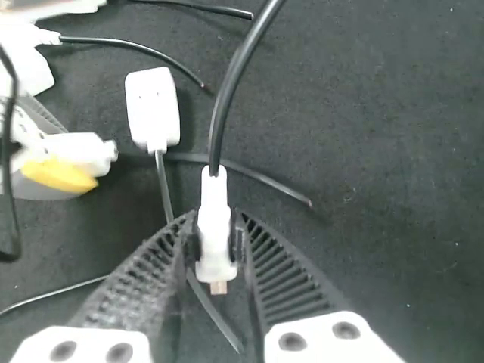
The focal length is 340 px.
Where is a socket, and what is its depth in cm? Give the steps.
Position in the image: (153, 106)
Endpoints: (127, 114), (178, 108)
Size in pixels = sqrt((178 - 127)**2 + (114 - 108)**2) = 51 px
True size ~ 3.2 cm
Distance from the camera = focal length * true size / size in pixels = 340 * 3.2 / 51 = 21.3 cm
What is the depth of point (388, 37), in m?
0.225
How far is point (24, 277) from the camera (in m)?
0.214
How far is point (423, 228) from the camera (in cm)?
18.6
